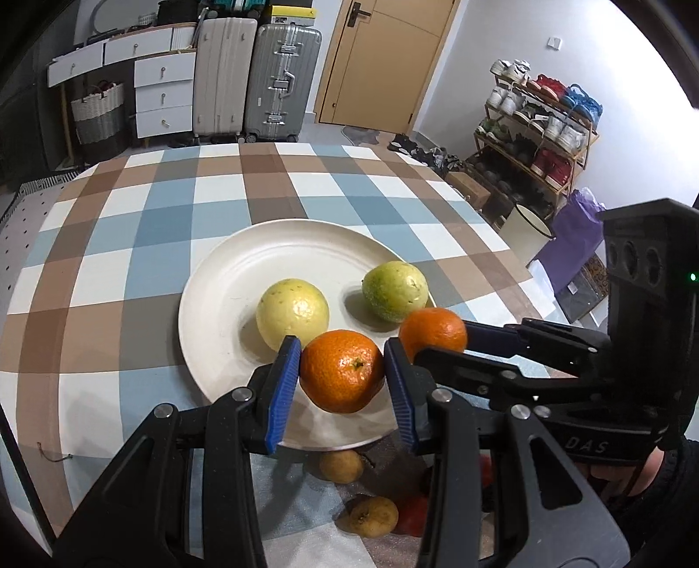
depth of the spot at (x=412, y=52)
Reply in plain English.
In camera coordinates, the spot at (x=412, y=52) has a depth of 182.0 cm.

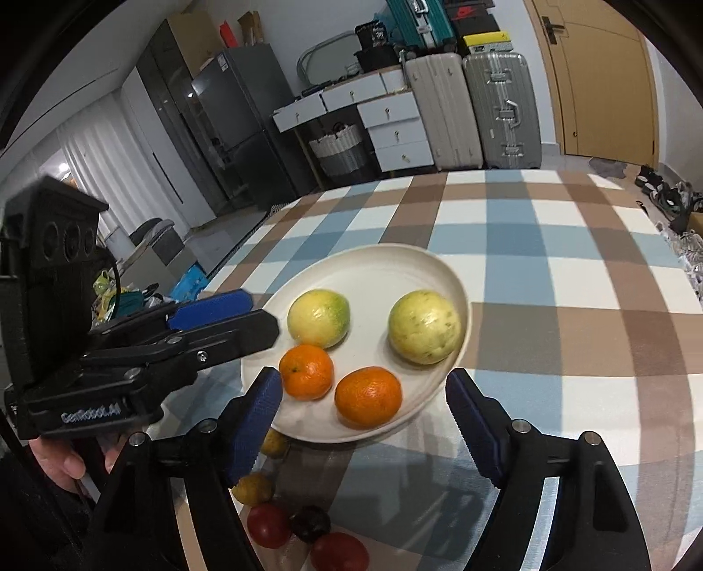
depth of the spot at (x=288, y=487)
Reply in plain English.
In camera coordinates, the spot at (x=288, y=487) has a depth of 15.2 cm.

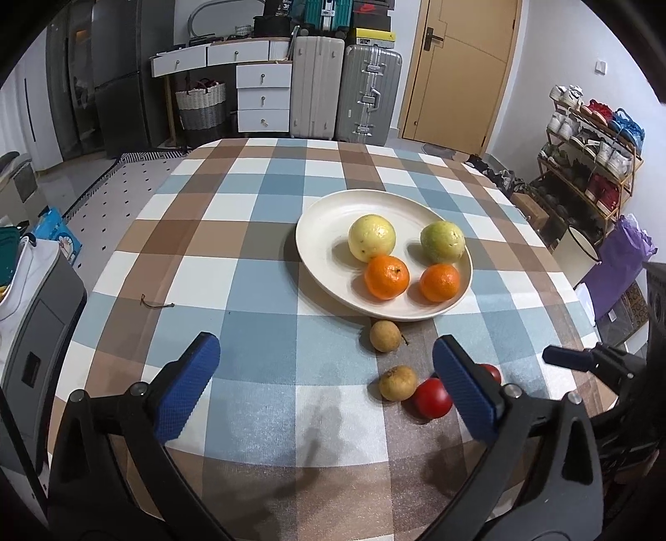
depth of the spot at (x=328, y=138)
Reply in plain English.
In camera coordinates, the spot at (x=328, y=138) has a depth of 170.6 cm.

